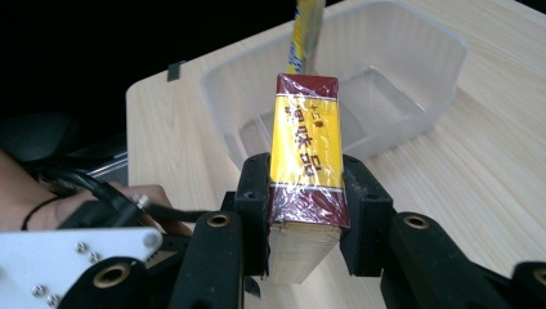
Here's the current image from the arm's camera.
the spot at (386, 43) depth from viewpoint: 34 cm
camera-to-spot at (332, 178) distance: 9 cm
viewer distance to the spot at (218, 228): 7 cm
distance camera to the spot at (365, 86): 37 cm
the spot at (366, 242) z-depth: 8 cm
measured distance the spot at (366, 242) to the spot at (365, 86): 33 cm
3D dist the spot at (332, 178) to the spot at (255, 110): 29 cm
